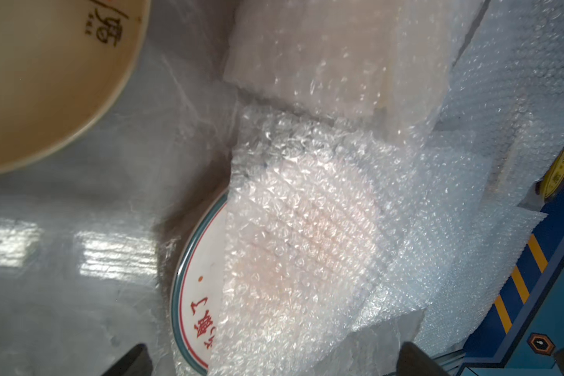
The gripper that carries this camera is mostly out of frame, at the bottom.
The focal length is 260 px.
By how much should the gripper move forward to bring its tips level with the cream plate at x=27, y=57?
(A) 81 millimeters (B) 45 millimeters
B
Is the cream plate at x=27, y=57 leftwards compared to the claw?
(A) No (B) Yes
B
